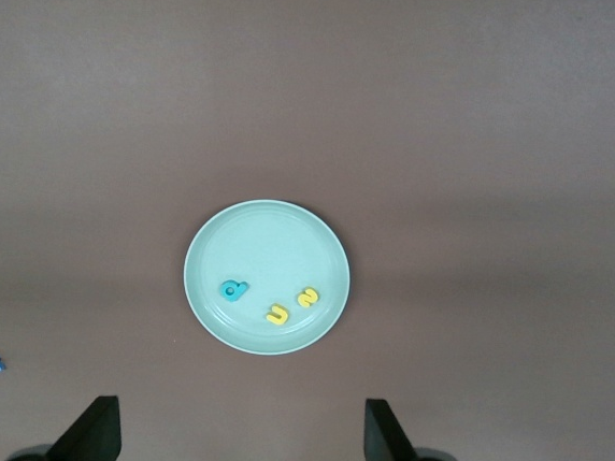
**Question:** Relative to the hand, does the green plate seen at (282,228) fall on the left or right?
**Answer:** Right.

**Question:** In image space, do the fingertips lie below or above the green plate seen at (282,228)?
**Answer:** Below.

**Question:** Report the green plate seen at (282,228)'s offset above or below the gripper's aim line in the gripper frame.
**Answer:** Up: 0.054 meters.

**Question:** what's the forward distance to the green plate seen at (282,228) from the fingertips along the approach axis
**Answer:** 0.340 meters.

